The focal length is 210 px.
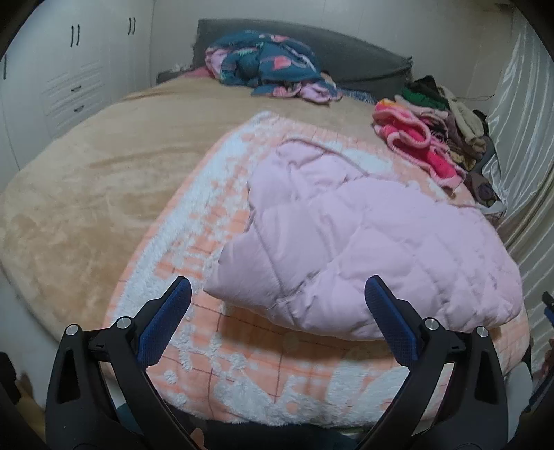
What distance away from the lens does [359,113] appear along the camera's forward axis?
111.8cm

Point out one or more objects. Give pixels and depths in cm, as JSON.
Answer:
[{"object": "fleecy orange-and-white blanket", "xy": [277, 381], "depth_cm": 18.8}]

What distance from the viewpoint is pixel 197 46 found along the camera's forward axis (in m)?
1.478

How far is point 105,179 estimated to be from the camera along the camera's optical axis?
363mm

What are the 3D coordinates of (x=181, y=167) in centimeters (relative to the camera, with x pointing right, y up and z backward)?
(-20.8, 11.5, -42.4)

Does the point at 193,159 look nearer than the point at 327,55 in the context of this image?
Yes

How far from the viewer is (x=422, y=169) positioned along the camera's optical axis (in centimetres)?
68.4

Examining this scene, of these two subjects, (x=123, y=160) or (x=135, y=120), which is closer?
(x=123, y=160)

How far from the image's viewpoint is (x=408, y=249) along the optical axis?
0.205 metres

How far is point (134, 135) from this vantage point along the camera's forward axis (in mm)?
530

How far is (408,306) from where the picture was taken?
0.253 feet

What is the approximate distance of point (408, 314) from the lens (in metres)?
0.071

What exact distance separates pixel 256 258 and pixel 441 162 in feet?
2.840

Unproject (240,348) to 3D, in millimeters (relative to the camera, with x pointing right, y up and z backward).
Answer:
(-41, -144, -205)

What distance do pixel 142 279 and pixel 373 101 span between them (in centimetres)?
206.1

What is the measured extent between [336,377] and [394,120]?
98.9cm

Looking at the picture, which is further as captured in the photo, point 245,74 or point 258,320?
point 245,74

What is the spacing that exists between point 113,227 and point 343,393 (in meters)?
0.410
